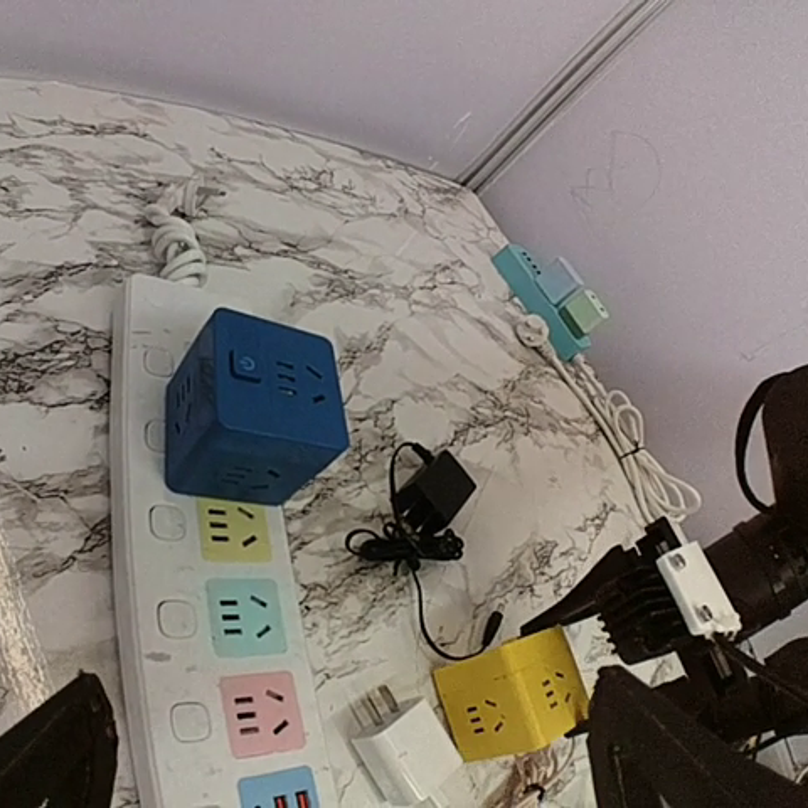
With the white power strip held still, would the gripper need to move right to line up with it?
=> No
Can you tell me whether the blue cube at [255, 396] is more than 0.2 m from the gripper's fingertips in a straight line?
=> No
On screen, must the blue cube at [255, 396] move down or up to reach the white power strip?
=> Down
